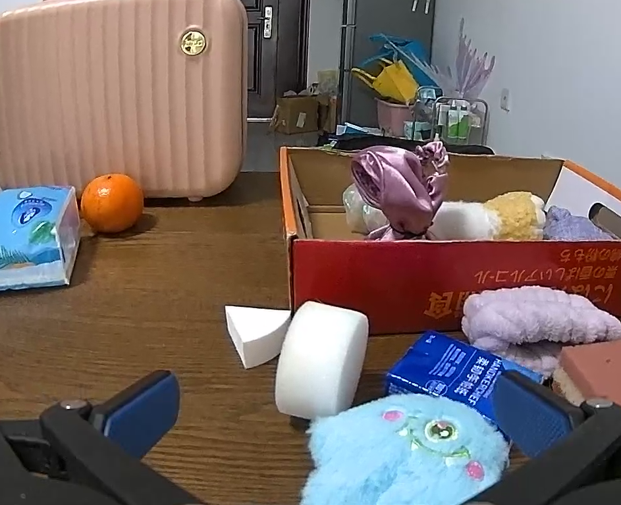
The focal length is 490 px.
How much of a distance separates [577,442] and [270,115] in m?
4.900

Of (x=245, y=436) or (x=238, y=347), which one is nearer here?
(x=245, y=436)

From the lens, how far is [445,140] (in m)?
1.994

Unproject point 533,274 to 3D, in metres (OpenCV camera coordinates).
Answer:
(0.150, 0.015, 0.310)

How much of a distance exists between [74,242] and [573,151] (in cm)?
142.2

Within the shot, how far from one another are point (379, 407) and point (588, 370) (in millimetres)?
125

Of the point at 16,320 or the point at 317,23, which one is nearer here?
the point at 16,320

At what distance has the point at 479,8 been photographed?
2.047 meters

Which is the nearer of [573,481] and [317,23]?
[573,481]

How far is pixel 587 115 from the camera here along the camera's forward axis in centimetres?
125.5

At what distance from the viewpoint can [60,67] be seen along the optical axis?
44.9 cm

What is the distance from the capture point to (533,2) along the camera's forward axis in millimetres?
1510

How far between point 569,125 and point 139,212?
1373 millimetres

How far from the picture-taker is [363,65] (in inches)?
109.45

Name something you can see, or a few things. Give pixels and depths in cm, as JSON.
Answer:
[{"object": "wall", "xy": [572, 12], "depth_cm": 126.2}]

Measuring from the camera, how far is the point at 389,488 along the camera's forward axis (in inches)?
7.01

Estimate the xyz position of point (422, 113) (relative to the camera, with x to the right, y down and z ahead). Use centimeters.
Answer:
(51.7, -64.9, 219.3)

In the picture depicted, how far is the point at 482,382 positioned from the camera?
0.242 metres
